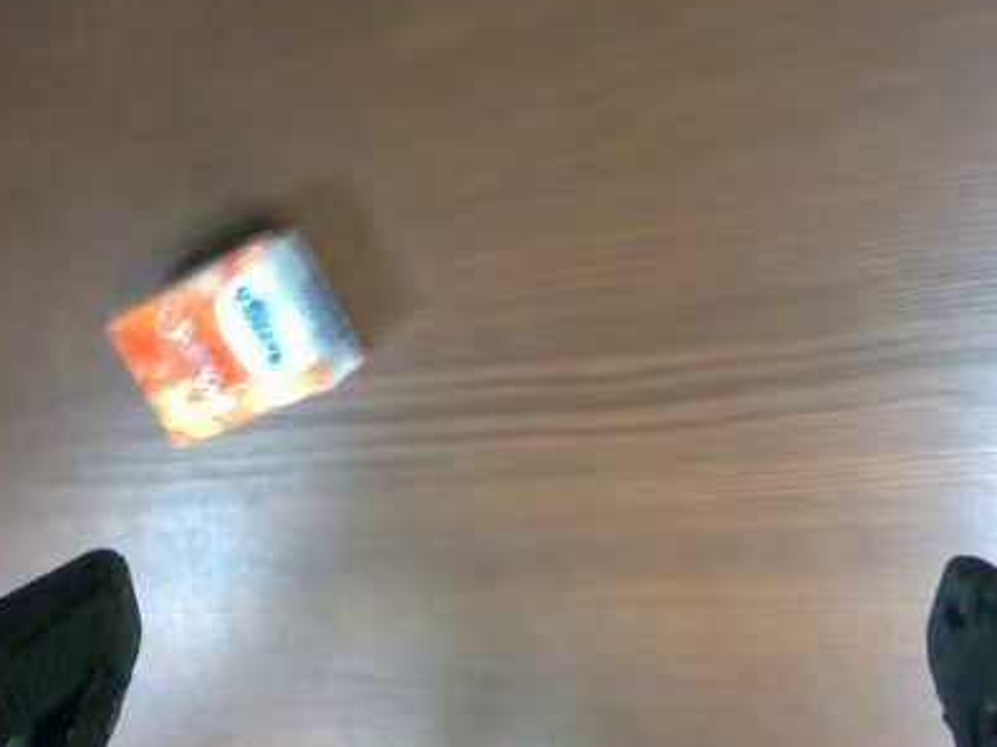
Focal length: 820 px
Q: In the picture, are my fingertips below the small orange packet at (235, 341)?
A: yes
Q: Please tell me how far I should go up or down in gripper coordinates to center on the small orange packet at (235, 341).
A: down: 5.6 cm
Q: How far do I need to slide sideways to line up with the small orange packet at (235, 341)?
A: left: 9.9 cm
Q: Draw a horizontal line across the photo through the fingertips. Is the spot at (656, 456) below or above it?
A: above
